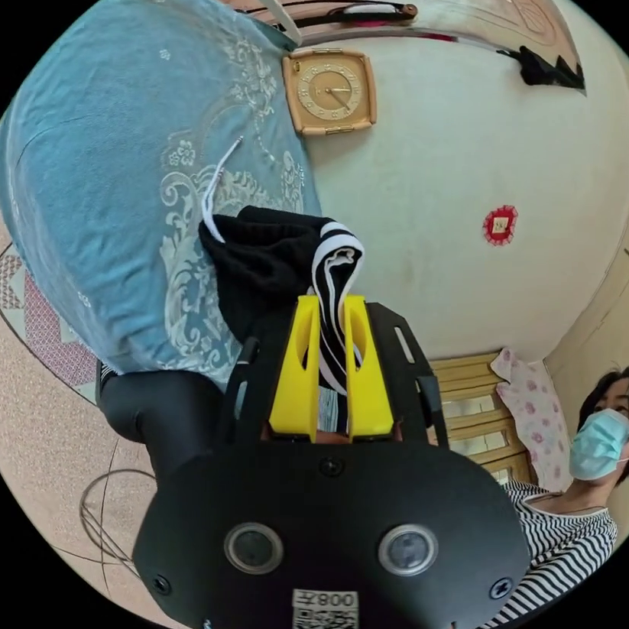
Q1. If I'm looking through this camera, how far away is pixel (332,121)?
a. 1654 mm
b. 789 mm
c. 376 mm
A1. b

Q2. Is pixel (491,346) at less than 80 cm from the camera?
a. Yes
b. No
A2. b

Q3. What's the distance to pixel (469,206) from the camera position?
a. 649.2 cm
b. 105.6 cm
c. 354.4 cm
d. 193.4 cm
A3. b

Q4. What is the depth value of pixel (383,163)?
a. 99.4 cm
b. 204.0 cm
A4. a

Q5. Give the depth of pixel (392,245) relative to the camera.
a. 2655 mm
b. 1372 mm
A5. b

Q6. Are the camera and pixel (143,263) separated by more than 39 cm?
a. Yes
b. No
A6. b

